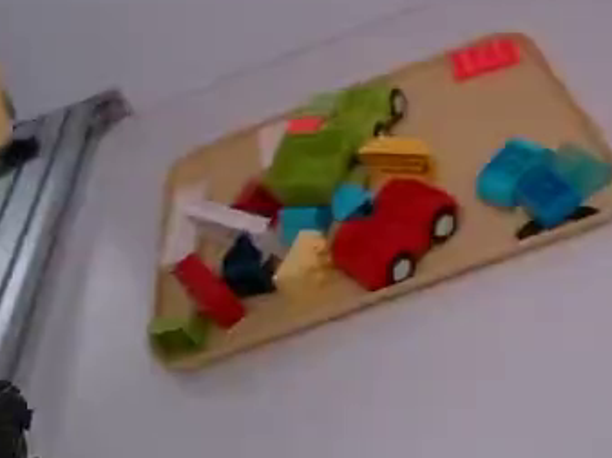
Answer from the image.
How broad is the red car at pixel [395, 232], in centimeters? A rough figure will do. 6 centimeters.
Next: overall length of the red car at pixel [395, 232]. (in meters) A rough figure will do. 0.09 meters.
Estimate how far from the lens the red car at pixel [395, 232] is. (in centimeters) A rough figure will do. 52 centimeters.
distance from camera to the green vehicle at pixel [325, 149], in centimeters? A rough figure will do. 61 centimeters.
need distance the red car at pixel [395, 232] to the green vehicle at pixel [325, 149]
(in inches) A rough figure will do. 5 inches.
